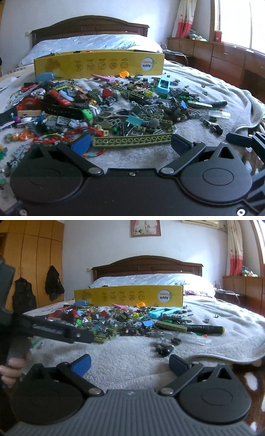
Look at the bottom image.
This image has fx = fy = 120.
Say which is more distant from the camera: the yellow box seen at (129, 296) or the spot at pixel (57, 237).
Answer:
The spot at pixel (57, 237).
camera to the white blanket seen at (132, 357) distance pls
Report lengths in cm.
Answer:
16.3 centimeters.
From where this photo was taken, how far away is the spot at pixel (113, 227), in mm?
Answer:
1950 millimeters.
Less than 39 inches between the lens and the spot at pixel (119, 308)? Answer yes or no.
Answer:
Yes.
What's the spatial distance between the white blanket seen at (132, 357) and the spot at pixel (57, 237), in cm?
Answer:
335.0 centimeters.
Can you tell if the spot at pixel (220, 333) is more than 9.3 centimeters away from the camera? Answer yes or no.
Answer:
Yes.
